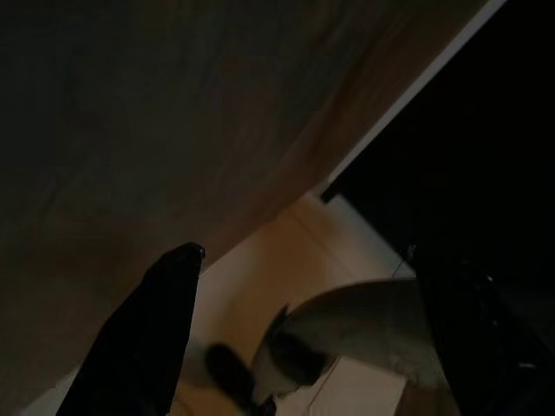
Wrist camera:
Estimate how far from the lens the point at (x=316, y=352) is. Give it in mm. 447
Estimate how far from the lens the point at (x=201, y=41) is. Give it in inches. 4.8
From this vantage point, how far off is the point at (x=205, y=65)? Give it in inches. 5.3
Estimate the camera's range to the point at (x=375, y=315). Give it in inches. 13.7
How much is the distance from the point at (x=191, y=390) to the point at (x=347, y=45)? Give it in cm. 71.3
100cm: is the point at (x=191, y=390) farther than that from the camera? No
